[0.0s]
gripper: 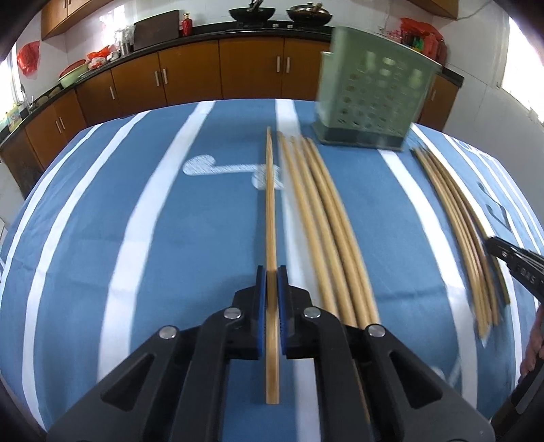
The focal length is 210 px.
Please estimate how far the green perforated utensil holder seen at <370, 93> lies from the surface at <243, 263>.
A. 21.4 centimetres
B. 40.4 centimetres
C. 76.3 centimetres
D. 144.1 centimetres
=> A.
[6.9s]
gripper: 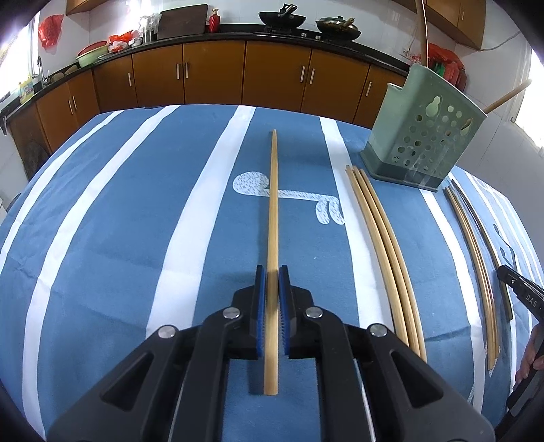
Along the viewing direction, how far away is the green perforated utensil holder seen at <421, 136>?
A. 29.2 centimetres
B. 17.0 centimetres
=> B.
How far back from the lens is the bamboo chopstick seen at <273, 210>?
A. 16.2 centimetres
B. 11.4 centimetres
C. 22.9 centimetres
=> A.
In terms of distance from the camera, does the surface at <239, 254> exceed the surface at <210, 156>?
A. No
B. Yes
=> A.
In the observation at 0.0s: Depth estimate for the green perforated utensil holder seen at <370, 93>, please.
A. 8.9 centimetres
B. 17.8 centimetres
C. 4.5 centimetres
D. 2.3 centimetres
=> B.
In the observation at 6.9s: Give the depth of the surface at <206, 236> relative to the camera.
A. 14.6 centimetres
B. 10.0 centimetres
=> A.
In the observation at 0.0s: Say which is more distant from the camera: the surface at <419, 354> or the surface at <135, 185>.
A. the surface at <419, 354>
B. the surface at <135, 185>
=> B.
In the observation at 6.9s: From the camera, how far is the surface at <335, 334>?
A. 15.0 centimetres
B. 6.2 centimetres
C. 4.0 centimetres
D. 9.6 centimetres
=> B.
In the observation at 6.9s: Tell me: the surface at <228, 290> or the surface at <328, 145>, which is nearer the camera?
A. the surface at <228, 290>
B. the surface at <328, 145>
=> A.
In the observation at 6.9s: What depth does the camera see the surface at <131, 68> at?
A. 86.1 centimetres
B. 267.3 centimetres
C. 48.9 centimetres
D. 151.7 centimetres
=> A.
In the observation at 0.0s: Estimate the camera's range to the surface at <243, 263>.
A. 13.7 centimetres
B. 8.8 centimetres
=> A.
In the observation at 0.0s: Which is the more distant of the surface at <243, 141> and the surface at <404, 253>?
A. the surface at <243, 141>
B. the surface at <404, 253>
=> A.
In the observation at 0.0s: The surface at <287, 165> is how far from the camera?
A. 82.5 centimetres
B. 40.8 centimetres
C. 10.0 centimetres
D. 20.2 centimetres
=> D.
